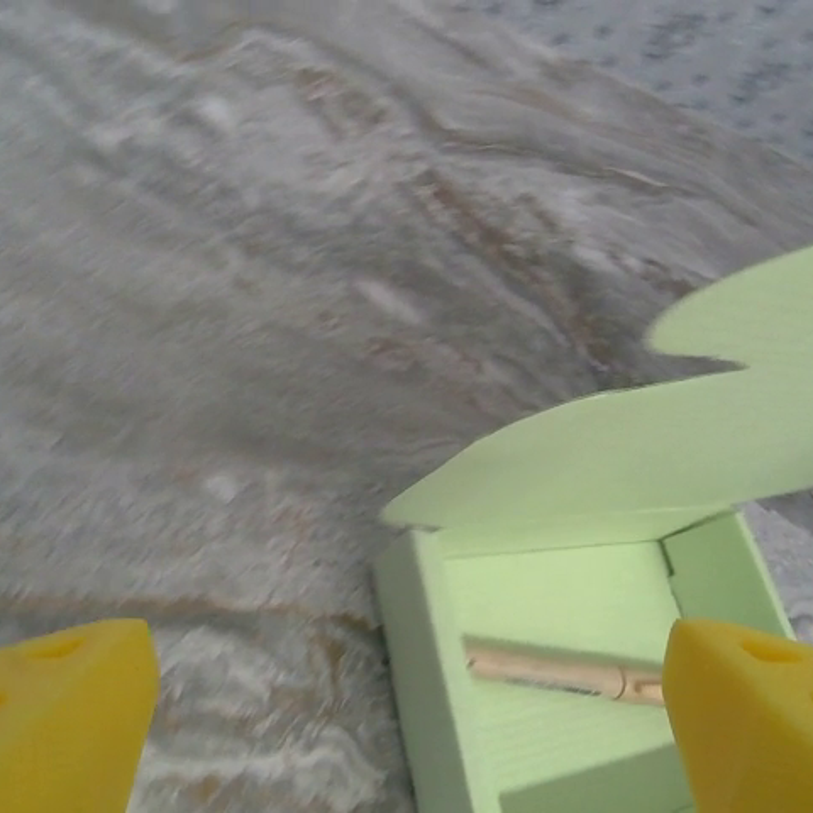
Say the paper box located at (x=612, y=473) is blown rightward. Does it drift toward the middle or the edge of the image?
The edge.
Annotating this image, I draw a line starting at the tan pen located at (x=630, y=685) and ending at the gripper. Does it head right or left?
Left.
